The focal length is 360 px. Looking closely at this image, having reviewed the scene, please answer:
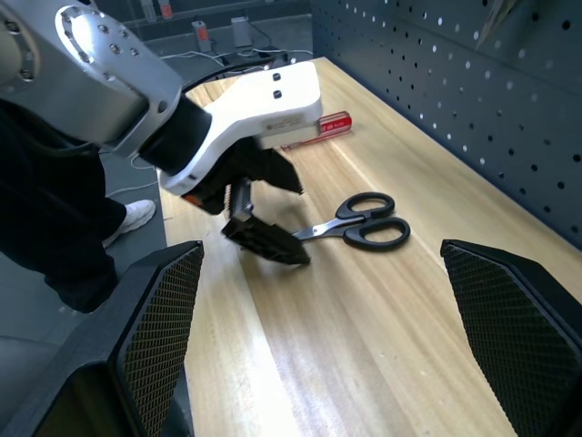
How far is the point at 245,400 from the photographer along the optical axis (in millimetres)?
209

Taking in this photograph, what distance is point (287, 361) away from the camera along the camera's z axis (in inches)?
8.77

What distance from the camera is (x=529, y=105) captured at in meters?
0.27

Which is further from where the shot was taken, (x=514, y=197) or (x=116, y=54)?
(x=514, y=197)

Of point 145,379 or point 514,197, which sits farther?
point 514,197

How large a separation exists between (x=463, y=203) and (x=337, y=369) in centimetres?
18.7

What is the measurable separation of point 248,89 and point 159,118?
0.06 metres

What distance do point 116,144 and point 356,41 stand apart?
1.340ft

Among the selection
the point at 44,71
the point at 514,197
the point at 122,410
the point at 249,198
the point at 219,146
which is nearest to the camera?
the point at 122,410

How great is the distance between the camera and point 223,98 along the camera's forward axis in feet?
0.73

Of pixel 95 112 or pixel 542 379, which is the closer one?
pixel 542 379

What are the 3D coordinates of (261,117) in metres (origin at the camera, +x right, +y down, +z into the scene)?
(-0.013, -0.056, 0.198)

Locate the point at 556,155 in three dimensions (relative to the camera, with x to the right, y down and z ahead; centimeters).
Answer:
(19.8, -4.7, 25.8)

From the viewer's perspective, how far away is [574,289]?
23.8 cm

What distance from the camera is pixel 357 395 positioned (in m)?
0.20

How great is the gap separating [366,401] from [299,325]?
0.06 metres

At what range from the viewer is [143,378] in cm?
6.5

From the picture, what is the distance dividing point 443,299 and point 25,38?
274 millimetres

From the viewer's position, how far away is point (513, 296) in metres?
0.07

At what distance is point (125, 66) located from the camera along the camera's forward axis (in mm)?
182

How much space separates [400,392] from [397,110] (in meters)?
0.34

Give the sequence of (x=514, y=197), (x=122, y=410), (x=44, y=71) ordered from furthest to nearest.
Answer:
1. (x=514, y=197)
2. (x=44, y=71)
3. (x=122, y=410)

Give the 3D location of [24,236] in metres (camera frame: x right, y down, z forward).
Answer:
(-0.617, 0.039, 0.833)
